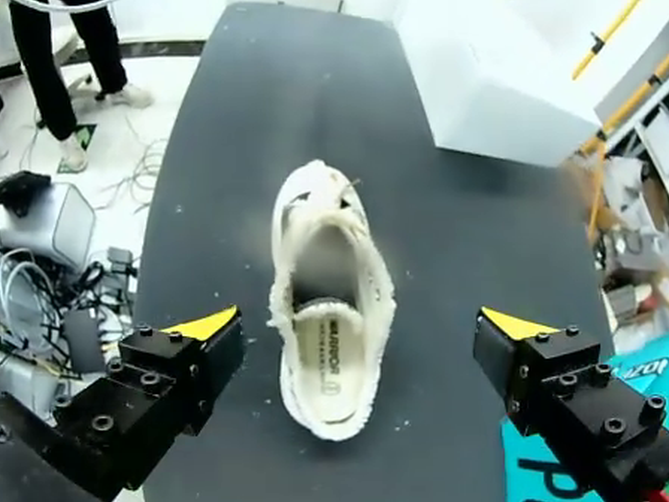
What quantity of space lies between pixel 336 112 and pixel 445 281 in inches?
10.77

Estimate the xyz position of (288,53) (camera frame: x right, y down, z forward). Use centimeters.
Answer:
(-8.4, -32.5, 45.1)

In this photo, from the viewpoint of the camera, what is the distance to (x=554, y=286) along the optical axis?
15.31 inches

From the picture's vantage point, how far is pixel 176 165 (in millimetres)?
337

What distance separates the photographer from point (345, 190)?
0.961 feet

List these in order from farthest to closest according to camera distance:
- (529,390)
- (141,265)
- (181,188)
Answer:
(181,188), (141,265), (529,390)

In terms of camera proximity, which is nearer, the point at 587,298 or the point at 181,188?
the point at 181,188

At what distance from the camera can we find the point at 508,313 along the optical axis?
35.6 centimetres

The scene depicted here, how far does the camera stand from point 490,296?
36.1 centimetres

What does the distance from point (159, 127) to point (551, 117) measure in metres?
1.397

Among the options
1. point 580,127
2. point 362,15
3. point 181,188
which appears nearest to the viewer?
point 181,188

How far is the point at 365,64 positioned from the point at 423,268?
0.365 metres

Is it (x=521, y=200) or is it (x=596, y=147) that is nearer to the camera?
(x=521, y=200)

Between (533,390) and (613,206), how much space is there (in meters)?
2.394

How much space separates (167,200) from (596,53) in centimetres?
158.4

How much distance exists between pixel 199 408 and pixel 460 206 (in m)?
0.400

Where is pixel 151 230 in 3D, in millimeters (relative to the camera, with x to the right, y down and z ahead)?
(-199, -15, 302)

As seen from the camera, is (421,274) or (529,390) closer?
(529,390)

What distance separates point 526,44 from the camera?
438 millimetres

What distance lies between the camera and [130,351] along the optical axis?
72mm

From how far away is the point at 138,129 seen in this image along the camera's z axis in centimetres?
113.0

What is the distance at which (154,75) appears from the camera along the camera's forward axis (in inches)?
48.45

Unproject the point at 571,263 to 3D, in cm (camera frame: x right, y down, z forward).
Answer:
(38.4, 3.5, 41.4)
